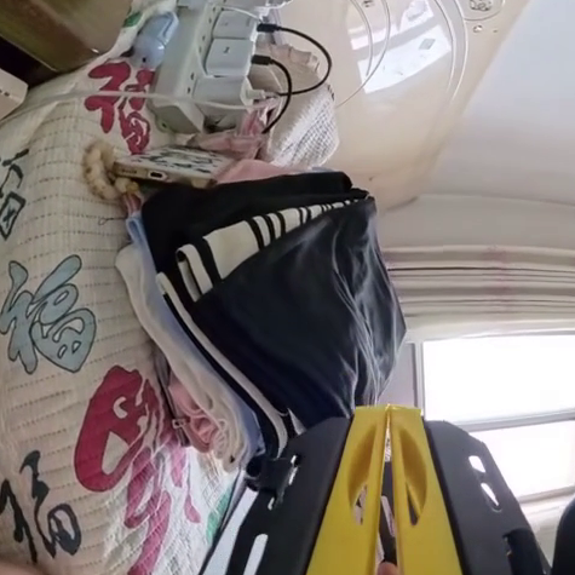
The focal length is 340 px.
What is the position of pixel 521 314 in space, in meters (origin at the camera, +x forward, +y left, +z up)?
(2.468, -1.967, -0.117)

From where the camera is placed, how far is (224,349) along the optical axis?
0.370 metres

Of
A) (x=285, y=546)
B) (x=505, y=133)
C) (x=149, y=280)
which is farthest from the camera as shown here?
(x=505, y=133)

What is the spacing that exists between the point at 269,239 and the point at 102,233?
20.8cm

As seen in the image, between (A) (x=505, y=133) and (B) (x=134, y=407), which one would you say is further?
(A) (x=505, y=133)

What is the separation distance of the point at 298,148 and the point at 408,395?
2.438 meters

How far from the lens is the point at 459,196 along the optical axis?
109.96 inches

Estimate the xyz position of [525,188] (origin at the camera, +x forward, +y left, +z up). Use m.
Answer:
(2.410, -1.874, 0.982)

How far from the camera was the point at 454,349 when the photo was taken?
9.286ft

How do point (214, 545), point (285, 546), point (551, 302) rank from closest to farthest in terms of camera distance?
1. point (285, 546)
2. point (214, 545)
3. point (551, 302)

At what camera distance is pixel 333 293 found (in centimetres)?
48.1

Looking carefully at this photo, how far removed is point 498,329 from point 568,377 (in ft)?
3.726

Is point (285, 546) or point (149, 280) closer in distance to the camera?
point (285, 546)

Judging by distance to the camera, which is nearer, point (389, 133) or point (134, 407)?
point (134, 407)

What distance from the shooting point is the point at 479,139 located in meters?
1.838

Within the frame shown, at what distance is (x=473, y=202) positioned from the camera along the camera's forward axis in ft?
9.046

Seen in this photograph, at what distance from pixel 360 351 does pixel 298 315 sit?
0.357ft

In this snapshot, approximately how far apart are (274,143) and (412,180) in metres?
1.902

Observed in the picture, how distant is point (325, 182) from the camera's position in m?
0.673

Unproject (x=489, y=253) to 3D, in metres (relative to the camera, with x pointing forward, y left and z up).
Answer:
(2.589, -1.657, 0.381)

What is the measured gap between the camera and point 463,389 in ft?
9.136

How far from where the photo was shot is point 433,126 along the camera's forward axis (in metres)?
1.640

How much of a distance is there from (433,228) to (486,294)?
0.736m
